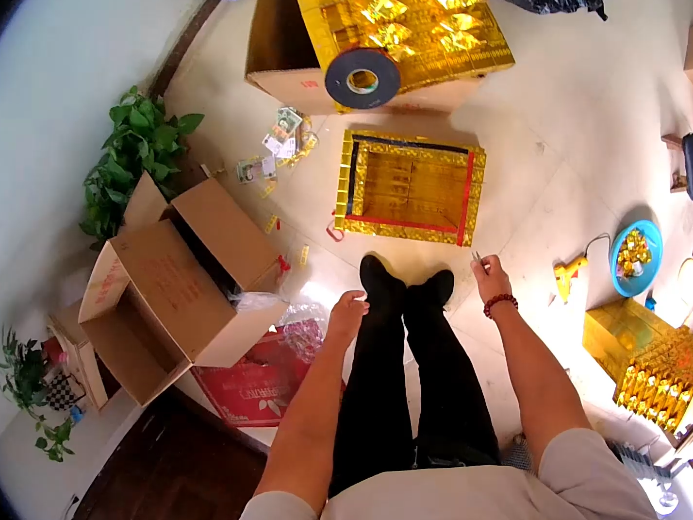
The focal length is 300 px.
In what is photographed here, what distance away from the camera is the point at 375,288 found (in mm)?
1088

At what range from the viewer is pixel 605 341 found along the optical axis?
2.798 ft

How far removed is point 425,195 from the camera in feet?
3.248

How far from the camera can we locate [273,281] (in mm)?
1140

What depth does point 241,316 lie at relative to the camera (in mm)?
915

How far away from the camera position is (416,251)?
1.040 m

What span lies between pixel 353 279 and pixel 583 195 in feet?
3.278

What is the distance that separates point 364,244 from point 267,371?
2.723 ft

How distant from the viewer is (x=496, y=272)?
529mm

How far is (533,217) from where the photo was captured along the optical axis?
3.169 feet

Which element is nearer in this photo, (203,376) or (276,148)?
(276,148)

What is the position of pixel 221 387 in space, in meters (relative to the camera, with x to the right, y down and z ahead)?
(-0.738, 0.710, 1.489)

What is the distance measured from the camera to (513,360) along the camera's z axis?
0.391 m

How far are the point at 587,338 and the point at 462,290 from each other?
701mm

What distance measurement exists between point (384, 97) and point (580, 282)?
1136 millimetres

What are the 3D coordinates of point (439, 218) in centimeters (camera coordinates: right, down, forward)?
(31.3, -14.1, 96.6)

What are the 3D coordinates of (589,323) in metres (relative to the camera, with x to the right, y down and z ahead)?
(1.070, 0.290, 0.984)

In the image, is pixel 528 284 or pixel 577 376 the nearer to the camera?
pixel 528 284

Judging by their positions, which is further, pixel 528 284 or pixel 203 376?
pixel 203 376

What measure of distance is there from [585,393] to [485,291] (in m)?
1.503

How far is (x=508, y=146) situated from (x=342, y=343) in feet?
2.867
